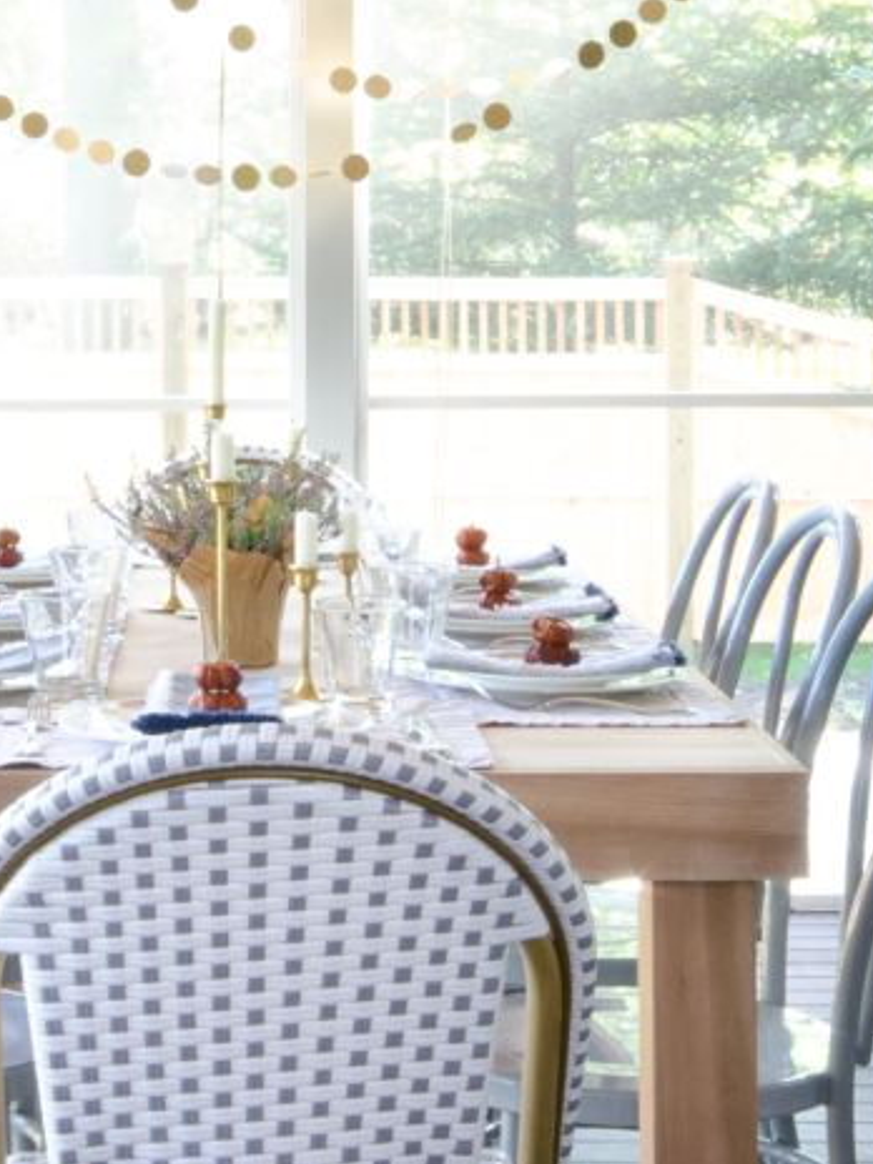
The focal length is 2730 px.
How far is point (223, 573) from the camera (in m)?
2.627
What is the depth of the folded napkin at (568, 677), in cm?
269.7
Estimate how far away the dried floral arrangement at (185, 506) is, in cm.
281.4
